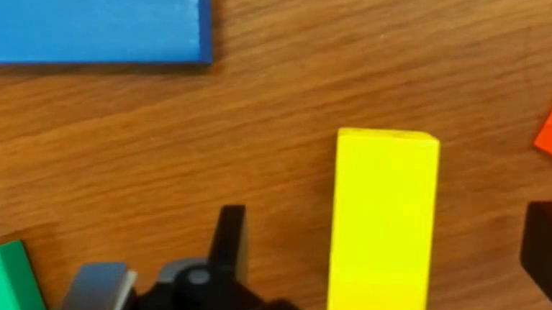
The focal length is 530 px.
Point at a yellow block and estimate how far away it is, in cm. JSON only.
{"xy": [387, 157], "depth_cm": 15.1}
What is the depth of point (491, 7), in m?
0.169
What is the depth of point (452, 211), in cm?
17.8
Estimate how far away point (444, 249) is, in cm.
18.0
